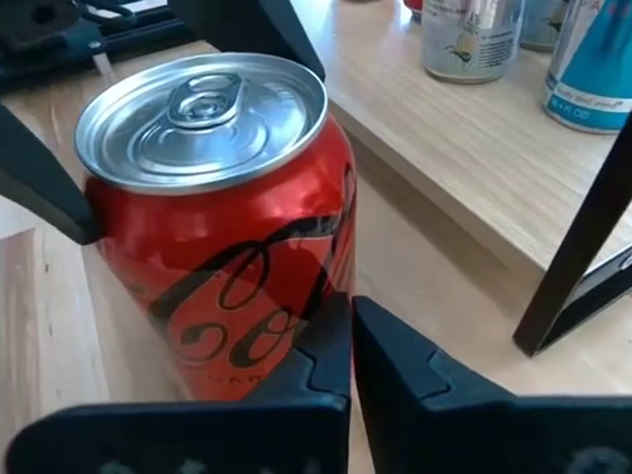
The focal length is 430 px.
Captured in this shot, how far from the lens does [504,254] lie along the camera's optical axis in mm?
169

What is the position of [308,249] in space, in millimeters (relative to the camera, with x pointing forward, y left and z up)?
(94, 2, -3)

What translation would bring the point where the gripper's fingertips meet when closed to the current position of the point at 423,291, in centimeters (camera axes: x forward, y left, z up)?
(9.6, -4.0, -0.7)

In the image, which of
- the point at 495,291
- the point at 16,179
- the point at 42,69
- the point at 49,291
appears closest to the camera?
the point at 16,179

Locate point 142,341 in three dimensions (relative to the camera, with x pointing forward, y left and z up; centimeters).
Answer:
(19.7, 8.0, -4.8)

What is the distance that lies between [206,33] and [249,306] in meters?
0.089

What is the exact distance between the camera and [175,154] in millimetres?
86

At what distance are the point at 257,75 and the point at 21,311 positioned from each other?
0.191m

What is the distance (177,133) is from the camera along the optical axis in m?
0.091

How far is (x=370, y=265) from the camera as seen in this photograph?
0.219 metres

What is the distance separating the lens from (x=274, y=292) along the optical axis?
0.097 m

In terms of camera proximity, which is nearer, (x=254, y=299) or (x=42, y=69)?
(x=254, y=299)

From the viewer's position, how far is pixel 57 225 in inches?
3.38

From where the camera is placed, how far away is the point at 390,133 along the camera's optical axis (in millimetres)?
222

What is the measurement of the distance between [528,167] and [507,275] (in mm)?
52

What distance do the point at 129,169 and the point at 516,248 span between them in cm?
13.8

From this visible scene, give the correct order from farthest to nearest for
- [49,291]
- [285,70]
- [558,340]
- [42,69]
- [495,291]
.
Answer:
[42,69] > [49,291] > [495,291] > [558,340] > [285,70]

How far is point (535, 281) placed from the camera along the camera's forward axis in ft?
0.517

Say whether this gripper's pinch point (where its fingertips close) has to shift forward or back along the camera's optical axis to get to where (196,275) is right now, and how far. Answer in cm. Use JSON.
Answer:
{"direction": "back", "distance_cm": 1.9}

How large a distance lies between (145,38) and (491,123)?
0.359 m

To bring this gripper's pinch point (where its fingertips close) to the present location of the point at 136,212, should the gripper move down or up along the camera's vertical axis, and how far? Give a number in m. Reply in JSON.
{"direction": "up", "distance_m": 0.024}

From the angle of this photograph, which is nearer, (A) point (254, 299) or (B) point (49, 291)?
(A) point (254, 299)

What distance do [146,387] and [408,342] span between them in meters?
0.144

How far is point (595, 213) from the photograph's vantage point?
0.400 ft

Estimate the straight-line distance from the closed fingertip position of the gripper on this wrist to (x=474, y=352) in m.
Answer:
0.096

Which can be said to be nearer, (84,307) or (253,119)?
(253,119)

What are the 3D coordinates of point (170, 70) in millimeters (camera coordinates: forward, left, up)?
(106, 36, 41)
